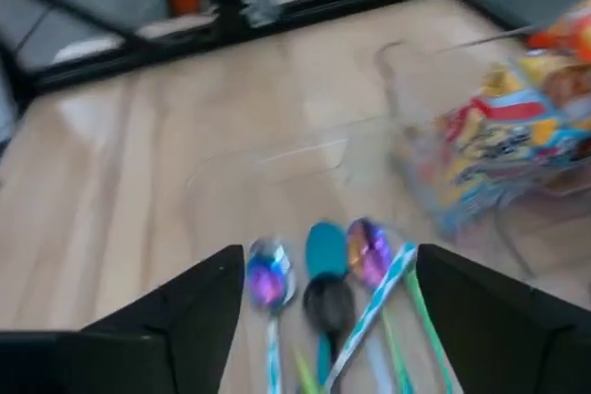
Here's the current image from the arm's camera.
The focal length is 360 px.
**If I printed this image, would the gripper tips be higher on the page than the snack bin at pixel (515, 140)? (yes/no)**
No.

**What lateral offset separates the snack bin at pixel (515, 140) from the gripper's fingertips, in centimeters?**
Right by 15.4 centimeters.

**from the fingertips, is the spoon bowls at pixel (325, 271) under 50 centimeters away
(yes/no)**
Yes.

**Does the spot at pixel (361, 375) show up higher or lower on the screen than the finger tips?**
Lower.

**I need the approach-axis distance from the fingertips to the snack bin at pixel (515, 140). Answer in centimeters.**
16.9 centimeters.

